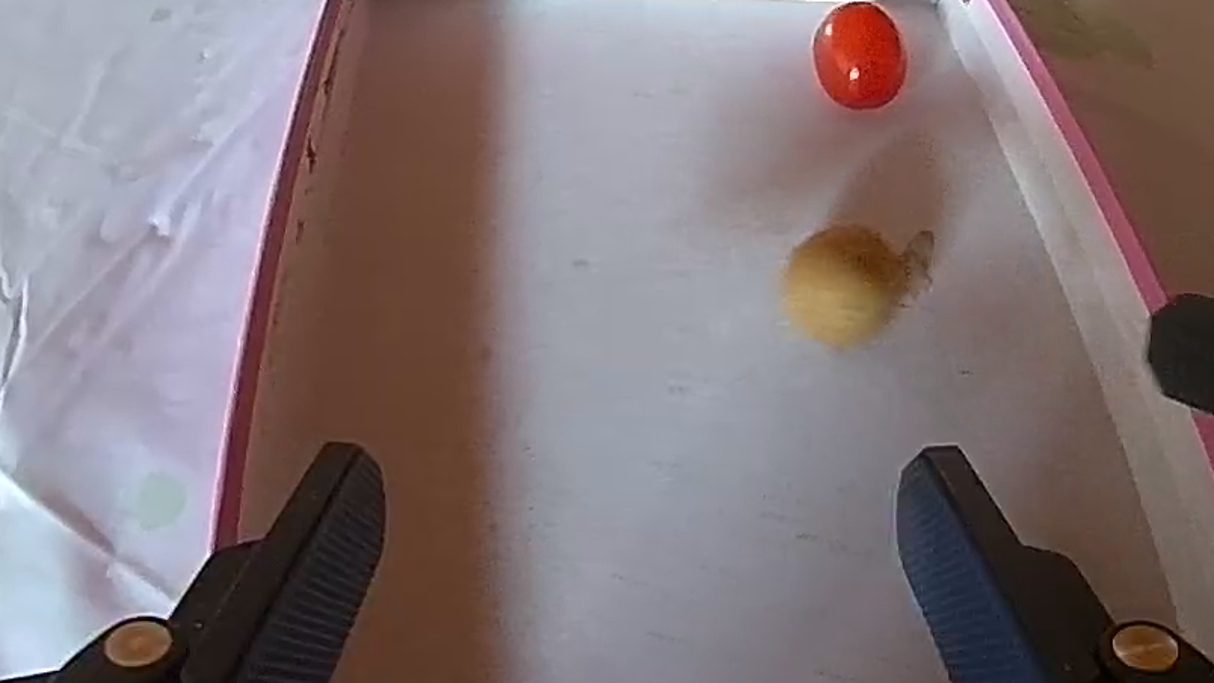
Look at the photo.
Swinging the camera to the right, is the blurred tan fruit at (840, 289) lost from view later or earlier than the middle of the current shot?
later
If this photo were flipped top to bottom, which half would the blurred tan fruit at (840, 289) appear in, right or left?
right
